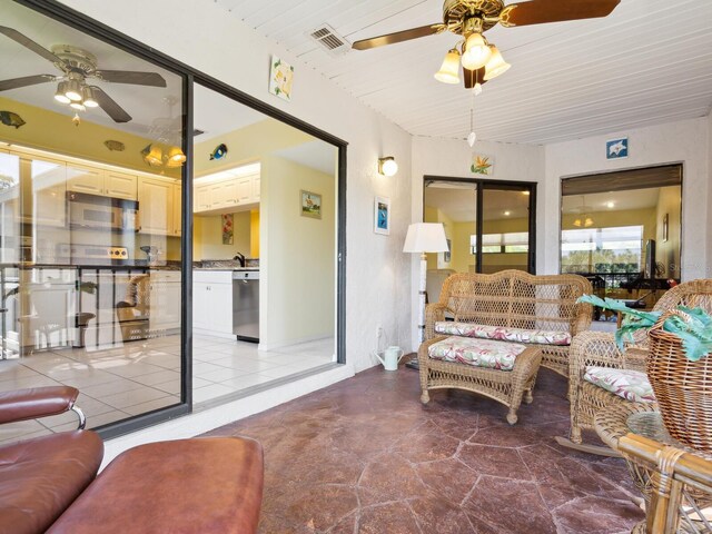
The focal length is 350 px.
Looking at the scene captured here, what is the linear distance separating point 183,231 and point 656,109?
189 inches

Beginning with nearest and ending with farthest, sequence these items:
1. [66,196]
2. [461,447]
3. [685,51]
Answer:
[461,447] < [685,51] < [66,196]

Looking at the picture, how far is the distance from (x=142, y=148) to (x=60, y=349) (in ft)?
7.69

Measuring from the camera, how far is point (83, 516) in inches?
30.7

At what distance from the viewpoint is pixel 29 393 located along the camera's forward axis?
44.9 inches

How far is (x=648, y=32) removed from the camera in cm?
258

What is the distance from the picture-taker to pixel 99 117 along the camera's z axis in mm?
3512

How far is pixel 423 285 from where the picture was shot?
402cm

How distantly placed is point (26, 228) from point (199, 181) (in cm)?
224

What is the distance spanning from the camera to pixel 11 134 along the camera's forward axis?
3.68 metres

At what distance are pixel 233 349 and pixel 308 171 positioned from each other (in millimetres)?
2560

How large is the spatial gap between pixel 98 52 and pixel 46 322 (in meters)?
3.13

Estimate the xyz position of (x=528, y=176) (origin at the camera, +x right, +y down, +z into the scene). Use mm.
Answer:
(2371, -1243, 4844)

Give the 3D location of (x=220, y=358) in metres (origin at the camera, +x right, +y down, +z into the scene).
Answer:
(-1.44, 0.98, 3.78)

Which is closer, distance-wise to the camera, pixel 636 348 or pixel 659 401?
pixel 659 401

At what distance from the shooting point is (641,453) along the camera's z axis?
0.78 metres

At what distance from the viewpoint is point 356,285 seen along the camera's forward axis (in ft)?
11.8

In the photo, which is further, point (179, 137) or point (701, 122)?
point (701, 122)

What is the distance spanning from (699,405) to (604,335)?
4.82 feet

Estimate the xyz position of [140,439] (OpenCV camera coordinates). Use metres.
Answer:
(-1.14, 0.91, 1.87)

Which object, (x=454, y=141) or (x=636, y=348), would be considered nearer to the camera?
(x=636, y=348)

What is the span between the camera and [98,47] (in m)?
2.04

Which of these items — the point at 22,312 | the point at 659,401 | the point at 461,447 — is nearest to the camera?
the point at 659,401
